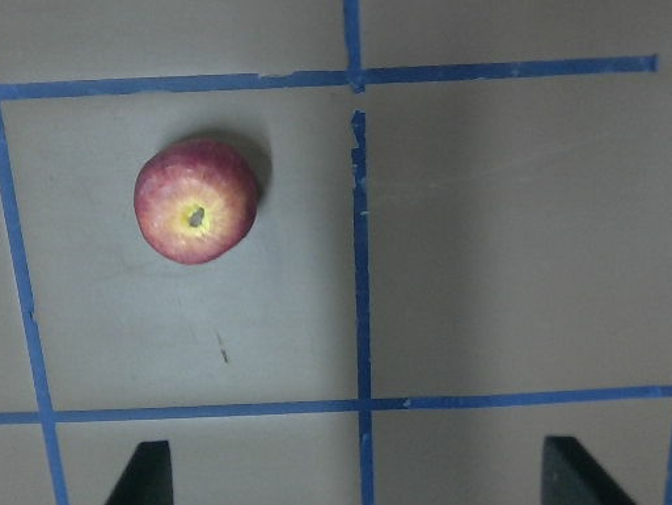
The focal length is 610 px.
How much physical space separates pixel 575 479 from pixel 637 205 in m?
0.347

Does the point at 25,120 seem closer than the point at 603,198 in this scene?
Yes

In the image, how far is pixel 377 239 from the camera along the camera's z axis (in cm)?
42.8

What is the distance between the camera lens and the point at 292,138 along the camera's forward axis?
404mm

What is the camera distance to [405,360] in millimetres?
457

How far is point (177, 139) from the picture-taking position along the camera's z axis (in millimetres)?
400

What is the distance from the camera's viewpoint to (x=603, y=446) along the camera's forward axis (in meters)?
0.485

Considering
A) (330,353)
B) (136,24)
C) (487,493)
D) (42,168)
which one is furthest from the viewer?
(487,493)

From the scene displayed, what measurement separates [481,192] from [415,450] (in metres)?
0.207

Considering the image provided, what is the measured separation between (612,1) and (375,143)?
172mm

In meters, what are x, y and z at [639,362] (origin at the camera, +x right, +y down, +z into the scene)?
(0.225, 0.081, 0.465)

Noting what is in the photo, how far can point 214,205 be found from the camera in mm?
349

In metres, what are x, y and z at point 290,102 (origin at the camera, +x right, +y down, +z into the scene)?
(-0.030, -0.098, 0.396)

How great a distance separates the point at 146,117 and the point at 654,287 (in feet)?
1.231

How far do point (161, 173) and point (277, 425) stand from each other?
0.224 meters

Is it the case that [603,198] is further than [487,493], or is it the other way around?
[487,493]

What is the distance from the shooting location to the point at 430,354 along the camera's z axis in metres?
0.457

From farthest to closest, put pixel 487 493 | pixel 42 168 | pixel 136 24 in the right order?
pixel 487 493
pixel 42 168
pixel 136 24

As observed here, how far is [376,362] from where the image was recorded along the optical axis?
17.97 inches

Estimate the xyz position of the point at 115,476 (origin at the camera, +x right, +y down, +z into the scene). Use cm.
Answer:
(-17.3, 17.6, 47.6)

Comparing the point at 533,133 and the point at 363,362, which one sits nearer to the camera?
the point at 533,133

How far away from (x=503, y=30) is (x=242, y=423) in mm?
334

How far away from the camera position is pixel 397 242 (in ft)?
1.407
